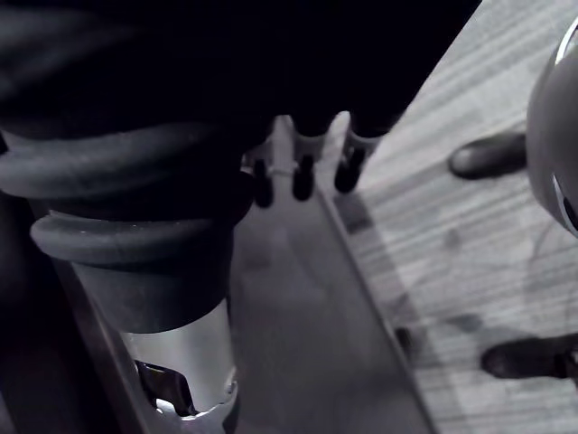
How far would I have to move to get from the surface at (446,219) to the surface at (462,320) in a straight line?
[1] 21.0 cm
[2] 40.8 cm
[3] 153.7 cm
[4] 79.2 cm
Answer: 1
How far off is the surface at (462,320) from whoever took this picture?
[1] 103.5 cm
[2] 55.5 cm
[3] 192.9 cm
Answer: 2
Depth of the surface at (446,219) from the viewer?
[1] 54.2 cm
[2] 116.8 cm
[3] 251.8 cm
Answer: 1
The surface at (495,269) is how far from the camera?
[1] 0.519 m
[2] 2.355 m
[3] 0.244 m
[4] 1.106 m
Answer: 1
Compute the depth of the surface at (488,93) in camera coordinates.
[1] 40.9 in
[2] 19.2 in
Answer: 2
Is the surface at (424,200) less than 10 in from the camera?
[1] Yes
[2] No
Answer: 2
